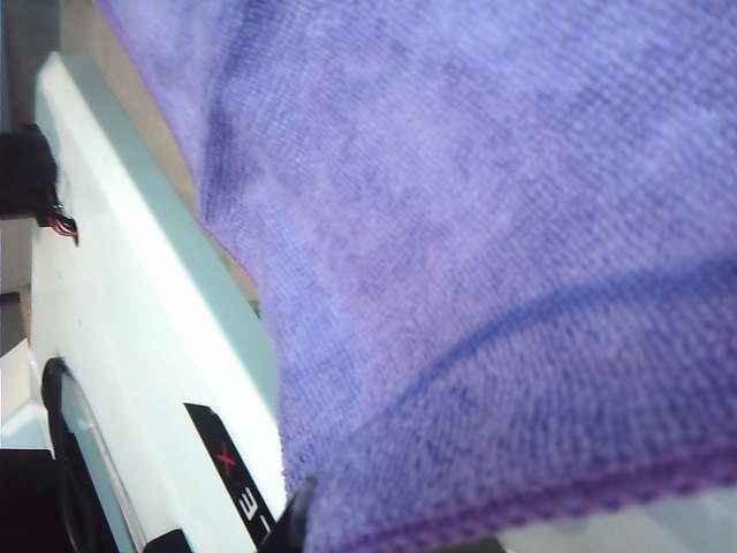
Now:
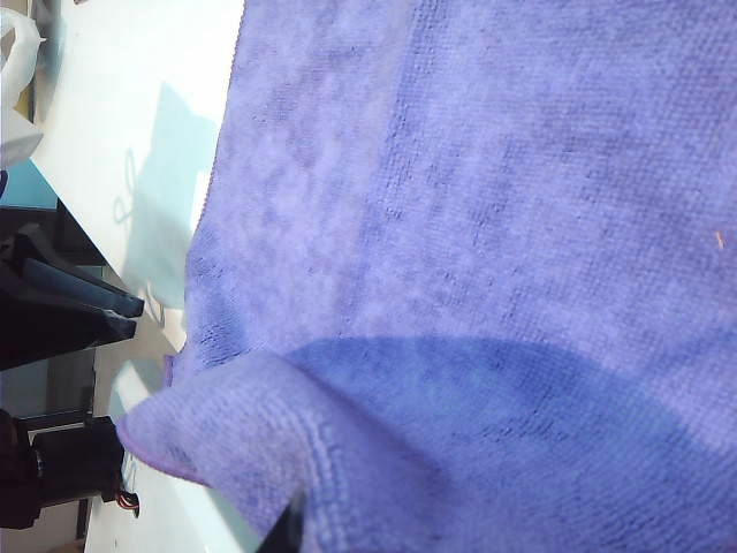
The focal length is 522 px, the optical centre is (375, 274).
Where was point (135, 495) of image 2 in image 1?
[73, 221]
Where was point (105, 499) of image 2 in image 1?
[40, 223]
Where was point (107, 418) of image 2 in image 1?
[36, 126]
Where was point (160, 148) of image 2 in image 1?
out of view
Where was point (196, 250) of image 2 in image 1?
out of view
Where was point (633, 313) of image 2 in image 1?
out of view
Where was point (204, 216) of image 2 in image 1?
out of view
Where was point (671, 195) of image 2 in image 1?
out of view
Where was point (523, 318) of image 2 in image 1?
out of view
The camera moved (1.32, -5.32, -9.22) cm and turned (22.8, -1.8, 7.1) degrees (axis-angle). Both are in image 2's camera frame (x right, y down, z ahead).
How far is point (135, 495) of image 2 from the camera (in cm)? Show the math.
Match in image 1: (73, 221)
Lens distortion: small
Without the rotation = (73, 221) rotated by (-22.8, 1.8, -7.1) degrees = (88, 471)
Parallax in x = 88 - 135 = -47 px
Pixels from centre = 88 - 375 = -287 px
Depth = (focal length × move right - pixels from centre × move ahead) / parallax = (522 × 1.32 - (-287) × (-9.22)) / (-47) = (689.04 - 2646.14) / (-47) = -1957.1 / (-47) = 41.6 cm
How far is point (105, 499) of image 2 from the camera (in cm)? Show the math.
Match in image 1: (40, 223)
Lens distortion: small
Without the rotation = (40, 223) rotated by (-22.8, 1.8, -7.1) degrees = (54, 478)
Parallax in x = 54 - 105 = -51 px
Pixels from centre = 54 - 375 = -321 px
Depth = (focal length × move right - pixels from centre × move ahead) / parallax = (522 × 1.32 - (-321) × (-9.22)) / (-51) = (689.04 - 2959.62) / (-51) = -2270.58 / (-51) = 44.5 cm
